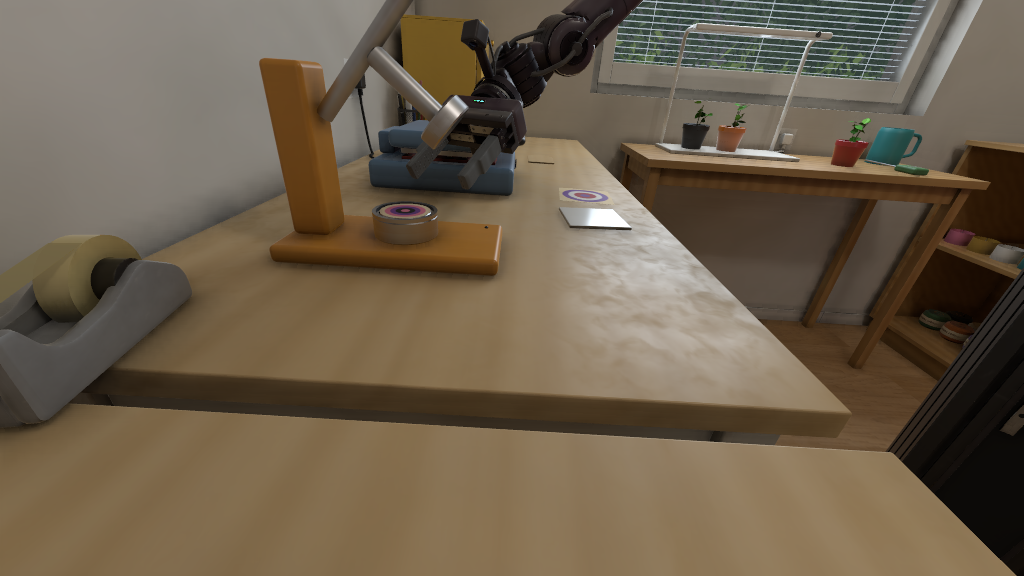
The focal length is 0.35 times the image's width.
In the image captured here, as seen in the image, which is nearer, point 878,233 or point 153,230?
point 153,230

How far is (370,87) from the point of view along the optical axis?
100.8 centimetres

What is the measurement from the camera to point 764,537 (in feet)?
0.602

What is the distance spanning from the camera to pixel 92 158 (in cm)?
35.7

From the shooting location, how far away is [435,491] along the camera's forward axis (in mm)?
194

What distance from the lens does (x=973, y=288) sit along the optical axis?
1768 millimetres

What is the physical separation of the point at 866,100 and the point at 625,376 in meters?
2.012

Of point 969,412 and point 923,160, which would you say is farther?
point 923,160

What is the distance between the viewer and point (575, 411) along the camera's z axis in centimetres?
26.5

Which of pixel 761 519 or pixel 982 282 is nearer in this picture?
pixel 761 519

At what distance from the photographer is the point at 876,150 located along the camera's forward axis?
1436 mm

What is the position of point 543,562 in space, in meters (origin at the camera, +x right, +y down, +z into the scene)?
(0.014, 0.120, 0.168)

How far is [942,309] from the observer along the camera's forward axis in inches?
71.75

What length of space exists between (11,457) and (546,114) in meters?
1.581

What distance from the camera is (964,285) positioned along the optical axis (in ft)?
5.780

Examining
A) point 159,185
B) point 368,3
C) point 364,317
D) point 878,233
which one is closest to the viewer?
point 364,317

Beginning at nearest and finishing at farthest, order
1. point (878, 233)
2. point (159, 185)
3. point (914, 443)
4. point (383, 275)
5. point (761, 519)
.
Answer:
1. point (761, 519)
2. point (383, 275)
3. point (159, 185)
4. point (914, 443)
5. point (878, 233)

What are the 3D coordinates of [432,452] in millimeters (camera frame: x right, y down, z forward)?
(-44, 91, 214)

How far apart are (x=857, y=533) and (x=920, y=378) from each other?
206.7 centimetres

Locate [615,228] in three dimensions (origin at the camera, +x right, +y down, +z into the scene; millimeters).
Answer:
(154, -88, 572)

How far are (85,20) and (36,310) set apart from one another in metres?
0.278

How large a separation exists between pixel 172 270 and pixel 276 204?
0.301 meters

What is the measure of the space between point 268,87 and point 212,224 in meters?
0.244
